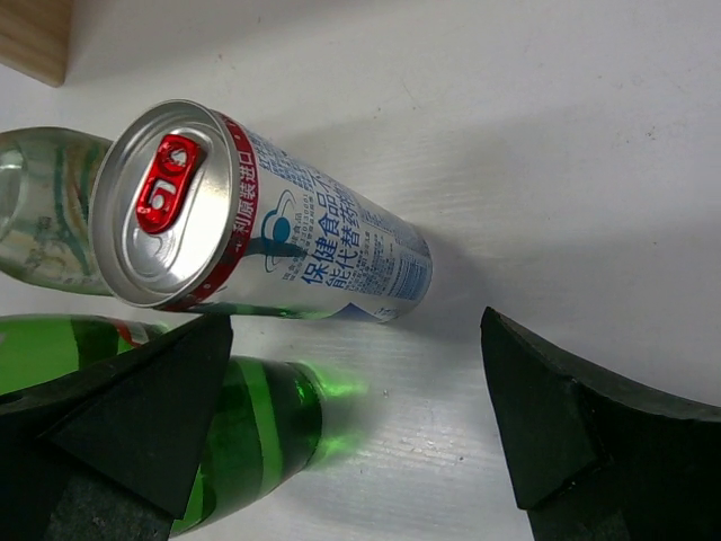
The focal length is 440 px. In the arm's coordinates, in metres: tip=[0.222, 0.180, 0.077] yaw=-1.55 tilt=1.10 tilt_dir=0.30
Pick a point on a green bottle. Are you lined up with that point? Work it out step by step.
Green bottle: pixel (241, 434)
Going straight down, the gripper lands at: (430, 327)
Offset right in the image ≈ -0.056 m
Offset up in the image ≈ -0.043 m
Image right, in the arm's axes = (cos(yaw), sin(yaw)) = (cos(-1.55), sin(-1.55)) = (0.021, -1.000)
Image up, in the arm's axes = (-sin(yaw), cos(yaw)) = (1.000, 0.021)
Move = offset right × image right + offset up × image up = -0.056 × (0.021, -1.000) + (-0.043) × (1.000, 0.021) = (-0.044, 0.055) m
Target = tip + move = (0.222, 0.180) + (-0.044, 0.055) = (0.178, 0.235) m
Length of the move = √((-0.044)² + 0.055²) = 0.070 m
Lined up (within 0.02 m)? 0.070 ≥ 0.02, so no
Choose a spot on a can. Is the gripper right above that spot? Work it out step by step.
Can: pixel (270, 232)
Going straight down, the gripper lands at: (430, 327)
Offset right in the image ≈ 0.005 m (measured parallel to the ground, though from here the point appears left of the landing spot)
Offset up in the image ≈ 0.020 m
Image right, in the arm's axes = (cos(yaw), sin(yaw)) = (cos(-1.55), sin(-1.55)) = (0.021, -1.000)
Image up, in the arm's axes = (-sin(yaw), cos(yaw)) = (1.000, 0.021)
Move = offset right × image right + offset up × image up = 0.005 × (0.021, -1.000) + 0.020 × (1.000, 0.021) = (0.020, -0.005) m
Target = tip + move = (0.222, 0.180) + (0.020, -0.005) = (0.242, 0.175) m
Length of the move = √(0.020² + (-0.005)²) = 0.021 m
Lined up (within 0.02 m)? 0.021 ≥ 0.02, so no
